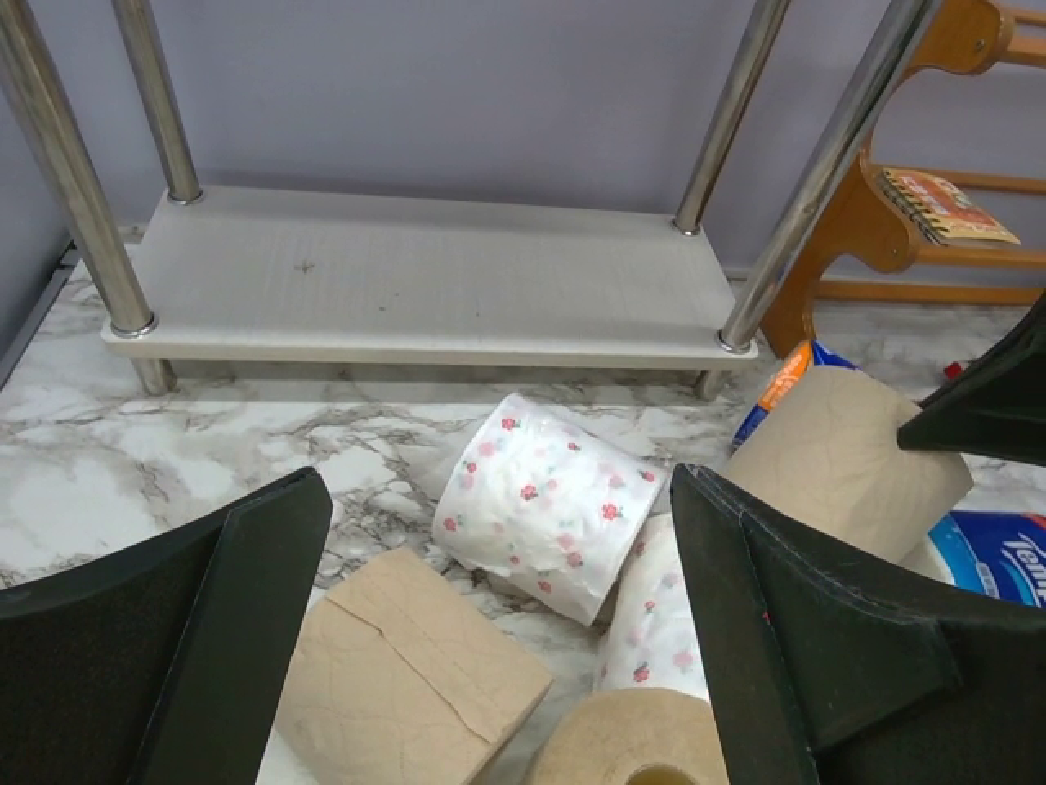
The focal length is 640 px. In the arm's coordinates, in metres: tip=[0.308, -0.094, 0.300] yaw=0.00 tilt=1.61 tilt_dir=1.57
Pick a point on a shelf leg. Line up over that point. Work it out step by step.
Shelf leg: pixel (30, 80)
Where the gripper would land: (452, 714)
Gap right in the picture ≈ -0.238 m
Gap up in the picture ≈ 0.250 m
Picture right, in the arm's axes = (cos(yaw), sin(yaw)) = (cos(0.00), sin(0.00)) = (1.000, 0.000)
Picture up, in the arm's axes = (-sin(yaw), cos(yaw)) = (0.000, 1.000)
Move = gap right * picture right + gap up * picture up = -0.238 * (1.000, 0.000) + 0.250 * (0.000, 1.000) = (-0.238, 0.250) m
New position = tip + move = (0.308, -0.094) + (-0.238, 0.250) = (0.070, 0.156) m
Length of the move = sqrt((-0.238)^2 + 0.250^2) = 0.345 m
Lined up to begin with (within 0.02 m)? 0.345 >= 0.02, so no
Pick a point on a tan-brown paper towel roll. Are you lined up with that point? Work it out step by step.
Tan-brown paper towel roll: pixel (826, 462)
Where the gripper would land: (452, 714)
Gap right in the picture ≈ 0.195 m
Gap up in the picture ≈ 0.123 m
Picture right, in the arm's axes = (cos(yaw), sin(yaw)) = (cos(0.00), sin(0.00)) = (1.000, 0.000)
Picture up, in the arm's axes = (-sin(yaw), cos(yaw)) = (0.000, 1.000)
Move = gap right * picture right + gap up * picture up = 0.195 * (1.000, 0.000) + 0.123 * (0.000, 1.000) = (0.195, 0.123) m
New position = tip + move = (0.308, -0.094) + (0.195, 0.123) = (0.503, 0.029) m
Length of the move = sqrt(0.195^2 + 0.123^2) = 0.231 m
Lined up (within 0.02 m)? 0.231 >= 0.02, so no
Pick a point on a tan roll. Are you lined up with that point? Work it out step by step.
Tan roll: pixel (626, 736)
Where the gripper would land: (452, 714)
Gap right in the picture ≈ 0.078 m
Gap up in the picture ≈ -0.007 m
Picture right, in the arm's axes = (cos(yaw), sin(yaw)) = (cos(0.00), sin(0.00)) = (1.000, 0.000)
Picture up, in the arm's axes = (-sin(yaw), cos(yaw)) = (0.000, 1.000)
Move = gap right * picture right + gap up * picture up = 0.078 * (1.000, 0.000) + (-0.007) * (0.000, 1.000) = (0.078, -0.007) m
New position = tip + move = (0.308, -0.094) + (0.078, -0.007) = (0.386, -0.101) m
Length of the move = sqrt(0.078^2 + (-0.007)^2) = 0.078 m
Lined up (within 0.02 m)? 0.078 >= 0.02, so no
